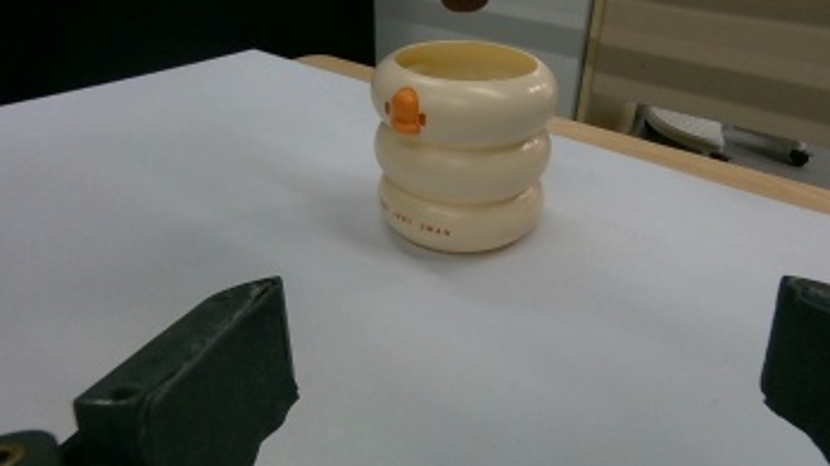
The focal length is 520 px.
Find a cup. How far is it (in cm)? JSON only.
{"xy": [462, 146], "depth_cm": 26.0}
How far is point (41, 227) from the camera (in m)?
0.30
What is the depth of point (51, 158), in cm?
37.3
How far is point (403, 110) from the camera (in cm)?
25.0
